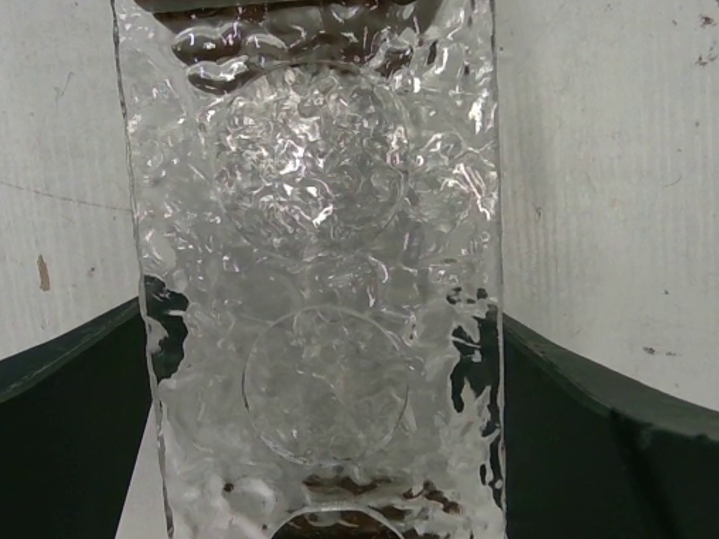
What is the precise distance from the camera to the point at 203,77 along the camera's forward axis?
0.109m

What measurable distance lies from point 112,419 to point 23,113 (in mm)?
120

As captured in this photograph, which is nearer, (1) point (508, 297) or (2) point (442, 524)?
(2) point (442, 524)

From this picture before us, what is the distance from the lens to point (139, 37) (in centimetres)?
10.8

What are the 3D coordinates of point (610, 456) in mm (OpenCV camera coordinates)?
(33, 24, 74)

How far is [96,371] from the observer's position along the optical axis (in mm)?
108

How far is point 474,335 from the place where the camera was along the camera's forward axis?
0.376ft

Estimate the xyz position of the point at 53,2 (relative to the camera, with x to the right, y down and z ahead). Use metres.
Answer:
(-0.100, -0.087, 0.172)

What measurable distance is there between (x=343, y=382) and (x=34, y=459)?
0.183ft

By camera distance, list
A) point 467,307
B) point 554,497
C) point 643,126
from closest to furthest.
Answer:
point 554,497 → point 467,307 → point 643,126

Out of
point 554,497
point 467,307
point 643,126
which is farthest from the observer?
point 643,126

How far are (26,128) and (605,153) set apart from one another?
19.1cm

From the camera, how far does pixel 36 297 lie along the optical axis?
18.8 cm

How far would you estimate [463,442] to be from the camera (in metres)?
0.117

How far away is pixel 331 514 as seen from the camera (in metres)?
0.118

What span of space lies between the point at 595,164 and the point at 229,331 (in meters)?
0.133

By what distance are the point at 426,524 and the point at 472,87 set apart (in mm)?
91

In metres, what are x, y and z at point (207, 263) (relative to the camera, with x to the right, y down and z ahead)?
(-0.031, -0.001, 0.111)

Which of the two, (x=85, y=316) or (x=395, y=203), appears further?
(x=85, y=316)

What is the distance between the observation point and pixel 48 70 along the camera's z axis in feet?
0.575

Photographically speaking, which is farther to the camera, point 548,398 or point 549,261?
point 549,261

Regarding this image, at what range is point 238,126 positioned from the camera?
0.110 meters

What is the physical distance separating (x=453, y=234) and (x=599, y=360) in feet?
0.361
